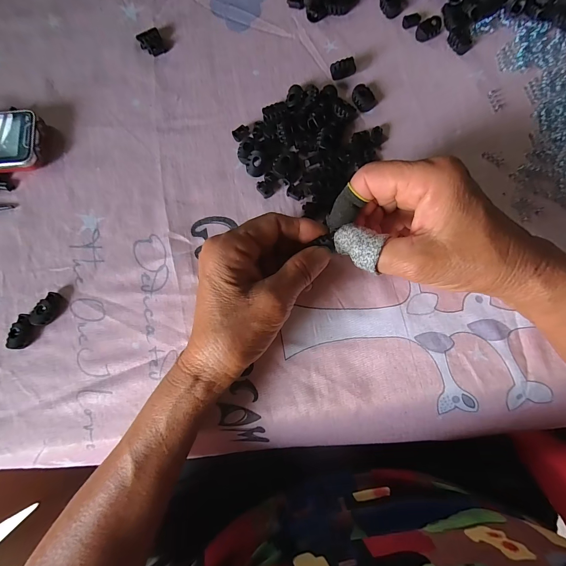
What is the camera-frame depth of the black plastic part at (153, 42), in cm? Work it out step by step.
Opposite edges: (145, 31), (158, 56)
Physical span across the view: about 2.7 cm
Span in the image = sqrt((158 - 145)^2 + (56 - 31)^2) = 28 px
Focal length: about 310 px
Distance from the camera = focal length * physical span / span in the image = 310 * 2.7 / 28 = 29.9 cm
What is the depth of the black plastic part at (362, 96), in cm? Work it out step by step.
Opposite edges: (355, 86), (371, 109)
Physical span across the view: about 2.5 cm
Span in the image = sqrt((371 - 355)^2 + (109 - 86)^2) = 28 px
Distance from the camera = focal length * physical span / span in the image = 310 * 2.5 / 28 = 27.7 cm
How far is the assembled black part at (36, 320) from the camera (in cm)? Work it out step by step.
Opposite edges: (6, 348), (60, 294)
Physical span across the view: about 6.3 cm
Span in the image = sqrt((60 - 6)^2 + (348 - 294)^2) = 76 px
Distance from the camera = focal length * physical span / span in the image = 310 * 6.3 / 76 = 25.7 cm
